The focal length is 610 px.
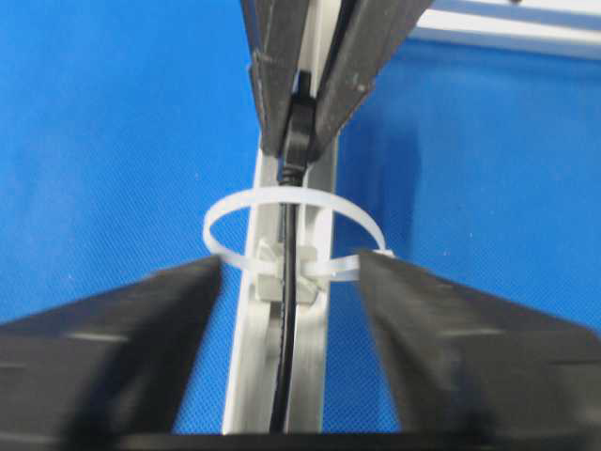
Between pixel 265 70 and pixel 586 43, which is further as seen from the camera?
pixel 586 43

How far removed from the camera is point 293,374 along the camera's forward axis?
0.619ft

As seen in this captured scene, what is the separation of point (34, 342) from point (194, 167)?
6.90 inches

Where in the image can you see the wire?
(288, 315)

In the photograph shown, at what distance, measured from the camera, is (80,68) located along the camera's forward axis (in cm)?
27.6

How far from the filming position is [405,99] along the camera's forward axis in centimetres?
27.7

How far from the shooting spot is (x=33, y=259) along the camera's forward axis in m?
0.230

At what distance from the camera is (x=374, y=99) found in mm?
276

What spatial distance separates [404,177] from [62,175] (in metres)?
0.141

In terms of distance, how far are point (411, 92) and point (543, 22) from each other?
0.229 ft

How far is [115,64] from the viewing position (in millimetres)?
278

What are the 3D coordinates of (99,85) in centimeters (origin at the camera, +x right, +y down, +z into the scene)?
(-8.8, -6.6, 27.1)

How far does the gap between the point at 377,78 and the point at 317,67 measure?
41mm

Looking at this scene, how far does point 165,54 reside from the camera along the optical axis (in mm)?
282

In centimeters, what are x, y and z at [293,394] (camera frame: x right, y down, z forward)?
(-0.1, 4.9, 18.6)

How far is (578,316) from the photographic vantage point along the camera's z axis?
0.231 meters

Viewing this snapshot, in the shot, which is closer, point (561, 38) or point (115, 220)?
point (115, 220)

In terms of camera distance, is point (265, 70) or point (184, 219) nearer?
point (265, 70)
